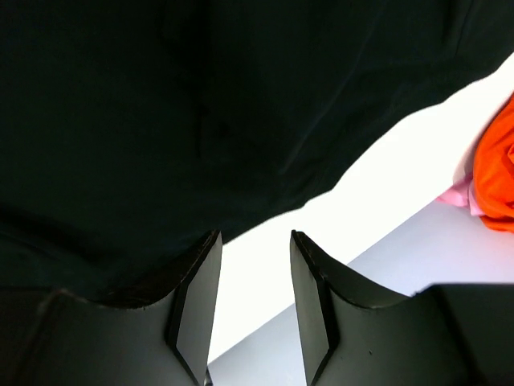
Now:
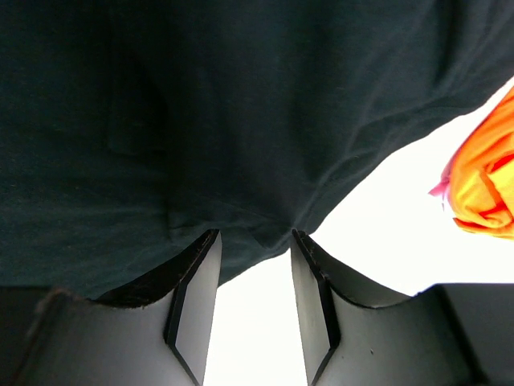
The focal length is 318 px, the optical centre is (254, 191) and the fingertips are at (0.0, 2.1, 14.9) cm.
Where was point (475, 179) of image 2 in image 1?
[497, 165]
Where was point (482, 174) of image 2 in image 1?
[504, 158]
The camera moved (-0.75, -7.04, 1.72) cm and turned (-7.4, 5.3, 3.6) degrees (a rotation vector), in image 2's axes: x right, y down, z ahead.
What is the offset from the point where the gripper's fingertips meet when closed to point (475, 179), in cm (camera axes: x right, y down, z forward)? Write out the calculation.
Same point in image 1: (497, 165)
Lens distortion: small
Without the rotation = (497, 165) rotated by (7.4, -5.3, -3.6) degrees = (455, 112)
Disparity in y = 112 − 179 = -67 px
Pixels from centre = 112 − 191 = -79 px
Depth = (focal length × move down − pixels from centre × move ahead) ÷ disparity = (318 × (-7.04) − (-79) × 1.72) ÷ (-67) = (-2238.72 − (-135.88)) ÷ (-67) = -2102.84 ÷ (-67) = 31.4 cm
Right of the camera ≈ 22.2 cm
Down from the camera ≈ -1.2 cm
Offset = (right, down, depth) − fingertips = (22.2, -1.2, 31.4) − (0.0, 2.1, 14.9) = (22.2, -3.3, 16.5) cm
Between the fingers? no
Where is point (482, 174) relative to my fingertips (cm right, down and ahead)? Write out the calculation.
Same point in image 1: (504, 158)
Lens distortion: small
Without the rotation = (504, 158) rotated by (7.4, -5.3, -3.6) degrees = (461, 105)
Disparity in y = 105 − 174 = -69 px
Pixels from centre = 105 − 191 = -86 px
Depth = (focal length × move down − pixels from centre × move ahead) ÷ disparity = (318 × (-7.04) − (-86) × 1.72) ÷ (-69) = (-2238.72 − (-147.92)) ÷ (-69) = -2090.8 ÷ (-69) = 30.3 cm
Right of the camera ≈ 22.1 cm
Down from the camera ≈ -1.7 cm
Offset = (right, down, depth) − fingertips = (22.1, -1.7, 30.3) − (0.0, 2.1, 14.9) = (22.1, -3.8, 15.4) cm
Between the fingers? no
